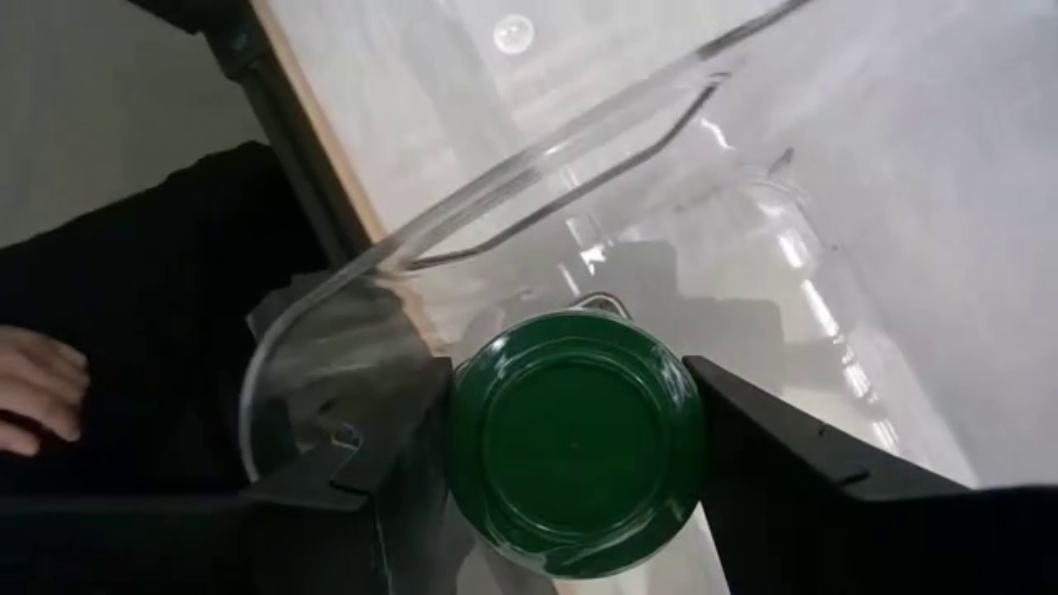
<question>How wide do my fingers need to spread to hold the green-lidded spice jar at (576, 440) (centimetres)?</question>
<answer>Somewhere near 4 centimetres.</answer>
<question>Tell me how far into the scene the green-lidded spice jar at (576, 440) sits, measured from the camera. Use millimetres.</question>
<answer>It's roughly 87 millimetres from the lens.</answer>
